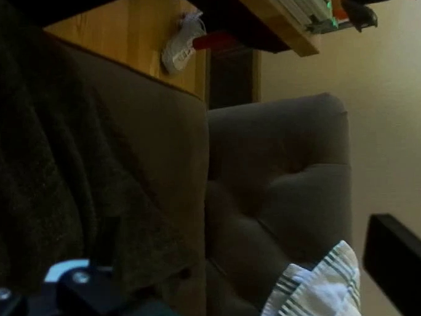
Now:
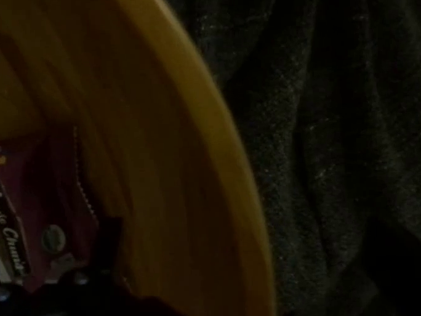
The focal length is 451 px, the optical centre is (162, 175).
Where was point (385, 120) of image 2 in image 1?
[19, 177]
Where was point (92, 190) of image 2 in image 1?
out of view
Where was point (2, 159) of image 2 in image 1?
out of view
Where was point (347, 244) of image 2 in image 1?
out of view
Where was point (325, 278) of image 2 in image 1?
out of view
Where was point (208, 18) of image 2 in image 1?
out of view
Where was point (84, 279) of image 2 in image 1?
on the gripper
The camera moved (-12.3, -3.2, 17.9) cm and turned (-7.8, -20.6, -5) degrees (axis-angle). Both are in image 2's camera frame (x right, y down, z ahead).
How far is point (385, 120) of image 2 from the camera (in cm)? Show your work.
In image 1: (19, 177)
Lens distortion: small
With the camera's turn undone = (19, 177) rotated by (7.8, 20.6, 5) degrees = (188, 111)
Parallax in x = 188 − 385 = -197 px
Pixels from centre = 188 − 162 = 26 px
Depth = (focal length × move right − pixels from centre × move ahead) / parallax = (451 × (-12.3) − 26 × 17.9) / (-197) = (-5547.3 − 465.4) / (-197) = -6012.7 / (-197) = 30.5 cm
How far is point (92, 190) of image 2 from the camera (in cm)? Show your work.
In image 1: out of view, so can't triangulate
Estimated depth ≈ 20.9 cm
